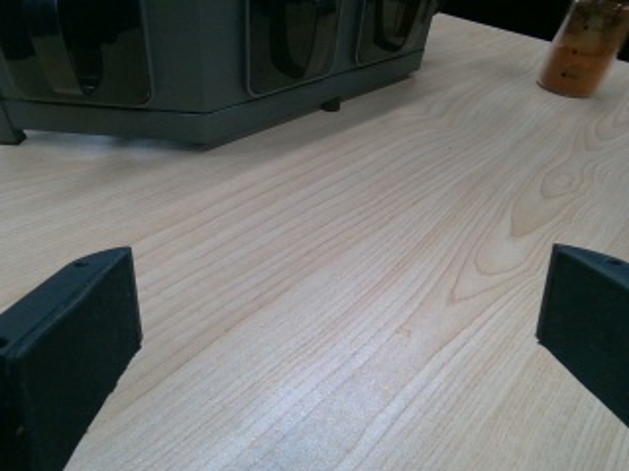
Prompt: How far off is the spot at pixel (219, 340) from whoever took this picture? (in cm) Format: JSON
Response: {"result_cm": 17.8}

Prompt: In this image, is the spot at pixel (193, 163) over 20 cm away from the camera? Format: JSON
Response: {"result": true}

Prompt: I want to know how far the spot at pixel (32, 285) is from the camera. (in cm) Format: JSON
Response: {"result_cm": 18.8}

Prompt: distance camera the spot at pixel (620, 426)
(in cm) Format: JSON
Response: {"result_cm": 16.7}

